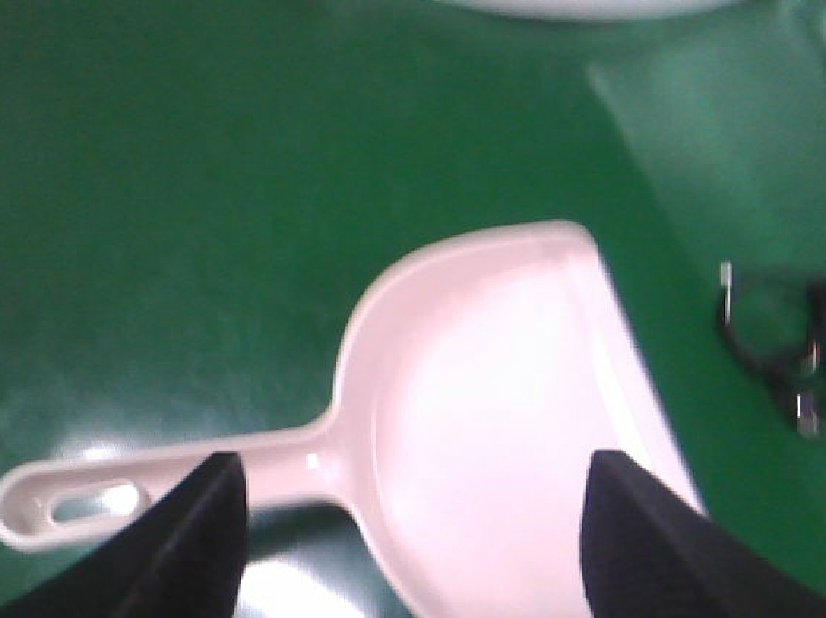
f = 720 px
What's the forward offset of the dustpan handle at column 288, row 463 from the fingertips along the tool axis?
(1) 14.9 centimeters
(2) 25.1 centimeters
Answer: 1
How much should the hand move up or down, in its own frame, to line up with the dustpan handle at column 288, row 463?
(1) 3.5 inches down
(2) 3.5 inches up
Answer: 1
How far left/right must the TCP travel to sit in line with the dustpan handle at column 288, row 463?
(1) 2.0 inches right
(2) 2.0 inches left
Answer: 2
